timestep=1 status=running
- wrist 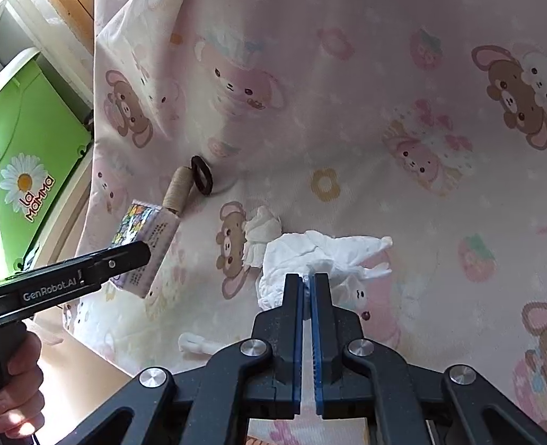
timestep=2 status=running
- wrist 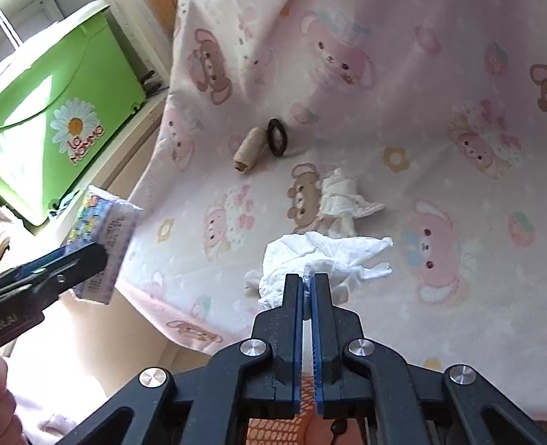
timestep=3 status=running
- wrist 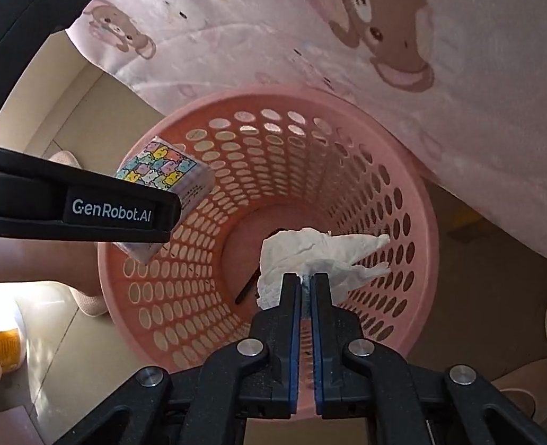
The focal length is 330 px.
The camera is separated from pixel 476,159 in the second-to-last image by 242mm.
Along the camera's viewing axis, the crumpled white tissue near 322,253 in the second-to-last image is 147mm out.
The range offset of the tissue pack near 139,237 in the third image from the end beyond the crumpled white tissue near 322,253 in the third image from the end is 91mm.
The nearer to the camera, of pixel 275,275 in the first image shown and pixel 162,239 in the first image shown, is pixel 275,275 in the first image shown.
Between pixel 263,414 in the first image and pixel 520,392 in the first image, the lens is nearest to pixel 263,414 in the first image.
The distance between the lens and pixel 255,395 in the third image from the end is 70mm.
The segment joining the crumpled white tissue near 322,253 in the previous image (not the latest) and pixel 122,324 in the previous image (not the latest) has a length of 642mm.
